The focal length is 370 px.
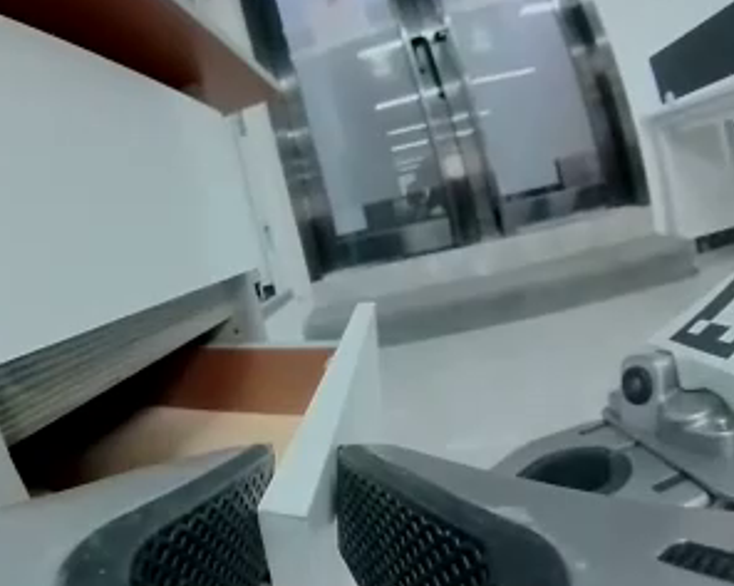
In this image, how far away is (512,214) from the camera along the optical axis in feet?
6.276

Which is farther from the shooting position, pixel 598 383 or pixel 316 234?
pixel 316 234

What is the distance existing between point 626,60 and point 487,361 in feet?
5.419

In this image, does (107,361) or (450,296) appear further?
(450,296)

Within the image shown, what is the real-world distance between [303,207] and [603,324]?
4.946 feet

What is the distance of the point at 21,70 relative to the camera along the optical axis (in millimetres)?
83

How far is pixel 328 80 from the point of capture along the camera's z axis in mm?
1852

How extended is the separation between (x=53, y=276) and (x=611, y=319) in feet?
5.372

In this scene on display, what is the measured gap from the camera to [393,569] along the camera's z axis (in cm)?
8.3

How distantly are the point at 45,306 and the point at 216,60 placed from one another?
21.9 centimetres

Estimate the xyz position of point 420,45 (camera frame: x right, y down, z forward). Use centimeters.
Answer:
(32.3, -129.7, 176.9)

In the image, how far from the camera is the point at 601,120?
1761 mm

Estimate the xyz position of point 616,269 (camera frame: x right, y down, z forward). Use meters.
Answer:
(1.100, -0.087, 1.549)

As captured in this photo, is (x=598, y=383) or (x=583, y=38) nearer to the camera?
(x=598, y=383)

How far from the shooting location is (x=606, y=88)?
1719 mm

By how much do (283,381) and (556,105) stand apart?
6.955ft

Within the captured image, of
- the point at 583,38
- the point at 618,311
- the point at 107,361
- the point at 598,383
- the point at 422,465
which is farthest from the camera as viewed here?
the point at 583,38

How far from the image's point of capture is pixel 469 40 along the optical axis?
68.67 inches

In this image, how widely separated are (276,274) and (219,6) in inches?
55.28

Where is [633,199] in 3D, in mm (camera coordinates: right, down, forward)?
(1427, -459, 1801)

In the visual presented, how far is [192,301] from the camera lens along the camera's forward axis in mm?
217

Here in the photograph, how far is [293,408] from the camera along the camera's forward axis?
26.1 cm

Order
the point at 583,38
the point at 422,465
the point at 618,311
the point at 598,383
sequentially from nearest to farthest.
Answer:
the point at 422,465
the point at 598,383
the point at 618,311
the point at 583,38
